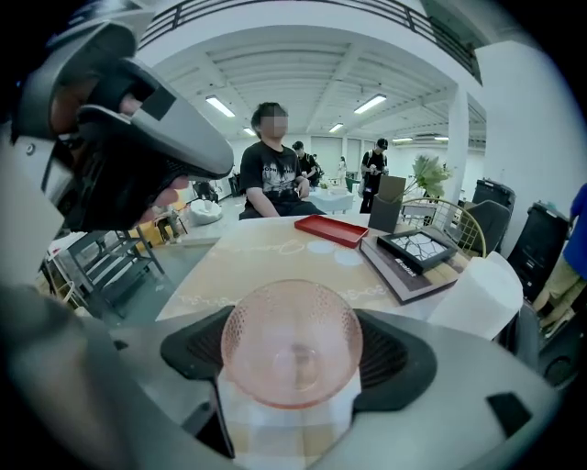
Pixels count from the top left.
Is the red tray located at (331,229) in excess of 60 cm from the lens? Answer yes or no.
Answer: no
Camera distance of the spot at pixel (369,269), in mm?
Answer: It's roughly 240 mm from the lens.
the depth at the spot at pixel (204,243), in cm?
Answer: Close to 198.3 cm.
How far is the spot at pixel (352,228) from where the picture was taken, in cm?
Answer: I'd say 38.7 cm.
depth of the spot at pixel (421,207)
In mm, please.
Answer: It's 1413 mm away.
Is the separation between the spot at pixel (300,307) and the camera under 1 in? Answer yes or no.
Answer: no
